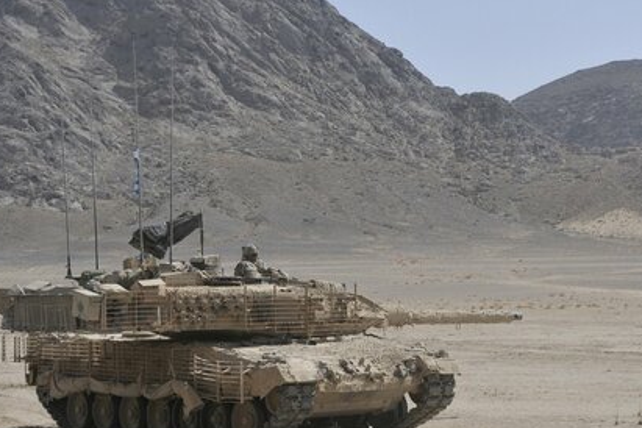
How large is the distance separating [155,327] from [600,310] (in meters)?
30.7

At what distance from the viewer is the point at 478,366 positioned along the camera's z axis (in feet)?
94.8

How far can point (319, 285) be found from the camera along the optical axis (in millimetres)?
19333

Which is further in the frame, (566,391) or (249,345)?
(566,391)

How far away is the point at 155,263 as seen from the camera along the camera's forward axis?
19.1 meters

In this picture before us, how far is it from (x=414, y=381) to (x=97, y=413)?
4431 millimetres

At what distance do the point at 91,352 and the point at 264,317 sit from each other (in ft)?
8.75

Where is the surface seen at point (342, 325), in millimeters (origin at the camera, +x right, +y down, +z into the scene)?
(289, 1472, 19176)

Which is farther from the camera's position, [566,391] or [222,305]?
[566,391]

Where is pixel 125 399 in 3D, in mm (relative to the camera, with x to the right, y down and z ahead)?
(-2559, 2427, 19202)

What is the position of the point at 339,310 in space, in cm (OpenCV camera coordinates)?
(25, 127, 1916)

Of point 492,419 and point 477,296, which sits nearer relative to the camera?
point 492,419

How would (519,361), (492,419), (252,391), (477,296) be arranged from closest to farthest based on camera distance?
(252,391) < (492,419) < (519,361) < (477,296)

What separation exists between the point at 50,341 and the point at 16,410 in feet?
11.3

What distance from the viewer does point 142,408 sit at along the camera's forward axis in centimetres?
1887

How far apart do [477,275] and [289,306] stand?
5252 cm

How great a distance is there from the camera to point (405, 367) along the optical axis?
59.8 ft

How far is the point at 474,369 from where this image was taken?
28.3m

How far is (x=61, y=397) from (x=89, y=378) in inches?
33.8

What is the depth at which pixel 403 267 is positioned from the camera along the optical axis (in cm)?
7647

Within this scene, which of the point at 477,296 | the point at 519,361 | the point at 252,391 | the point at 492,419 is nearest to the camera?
the point at 252,391

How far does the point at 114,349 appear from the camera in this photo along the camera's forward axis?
758 inches

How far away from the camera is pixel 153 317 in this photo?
17768mm
